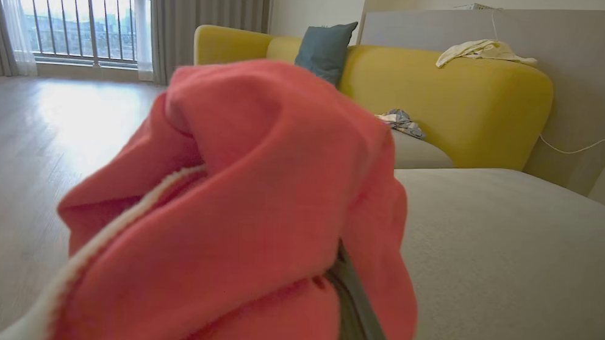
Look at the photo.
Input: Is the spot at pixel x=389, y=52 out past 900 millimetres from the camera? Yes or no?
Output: Yes.
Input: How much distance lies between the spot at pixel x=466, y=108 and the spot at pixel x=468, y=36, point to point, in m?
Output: 0.492 metres.
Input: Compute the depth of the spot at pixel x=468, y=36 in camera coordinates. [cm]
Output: 134.6 centimetres.
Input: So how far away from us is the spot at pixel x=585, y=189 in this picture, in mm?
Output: 1067 millimetres.
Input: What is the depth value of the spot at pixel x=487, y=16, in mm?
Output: 1269 millimetres.
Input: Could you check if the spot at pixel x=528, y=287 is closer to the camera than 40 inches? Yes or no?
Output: Yes.
